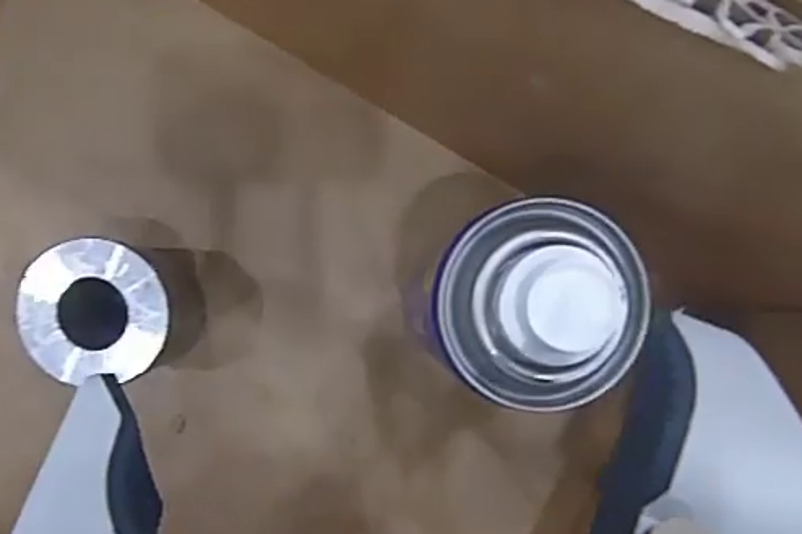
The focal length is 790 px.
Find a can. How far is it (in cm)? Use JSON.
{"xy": [534, 307], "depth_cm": 14.4}
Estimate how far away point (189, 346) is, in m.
0.247
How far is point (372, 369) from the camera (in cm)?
25.2
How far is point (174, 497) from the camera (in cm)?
25.3
